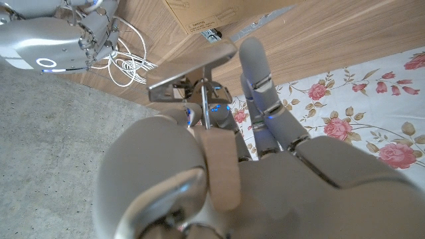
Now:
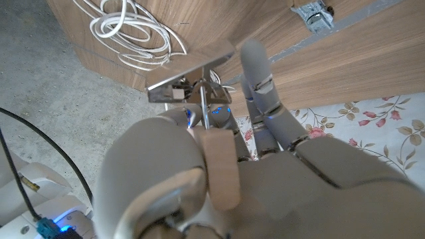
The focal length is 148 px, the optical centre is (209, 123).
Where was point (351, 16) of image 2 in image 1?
[232, 38]
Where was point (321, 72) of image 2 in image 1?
[231, 70]
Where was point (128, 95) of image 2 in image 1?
[76, 92]
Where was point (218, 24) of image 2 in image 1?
[154, 35]
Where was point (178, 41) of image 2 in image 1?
[124, 44]
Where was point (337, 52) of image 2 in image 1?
[234, 57]
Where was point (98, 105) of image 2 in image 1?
[40, 102]
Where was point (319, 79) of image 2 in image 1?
[233, 75]
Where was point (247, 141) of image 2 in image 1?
hidden
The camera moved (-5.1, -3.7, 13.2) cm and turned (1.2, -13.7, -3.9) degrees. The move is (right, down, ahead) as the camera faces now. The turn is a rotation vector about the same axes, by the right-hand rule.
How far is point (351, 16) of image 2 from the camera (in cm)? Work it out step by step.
In image 1: (232, 38)
Lens distortion: small, but non-square pixels can throw off triangulation
Depth by eye ≈ 21.4 cm
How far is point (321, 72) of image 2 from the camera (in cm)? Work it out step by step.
In image 1: (231, 70)
Lens distortion: small, but non-square pixels can throw off triangulation
Depth by eye ≈ 33.2 cm
